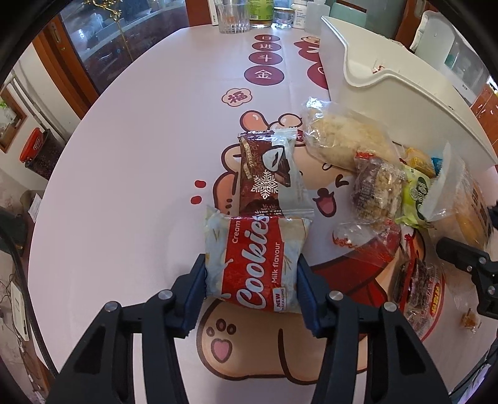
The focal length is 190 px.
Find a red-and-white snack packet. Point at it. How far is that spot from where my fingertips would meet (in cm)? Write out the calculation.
Where the fingertips would meet: pixel (247, 260), depth ≈ 13.1 cm
Red-and-white snack packet: pixel (253, 253), depth ≈ 10.4 cm
Ahead = object depth - fingertip depth = 10.4 - 13.1 = -2.7 cm
Right of the fingertips ≈ 0.3 cm
Down from the fingertips ≈ -1.1 cm
Straight-line distance = √(ahead² + right² + down²) = √((-2.7)² + 0.3² + (-1.1)²) = 2.9 cm
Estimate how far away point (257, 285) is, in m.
0.098
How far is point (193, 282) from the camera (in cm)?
8.6
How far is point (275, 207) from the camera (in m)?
0.133
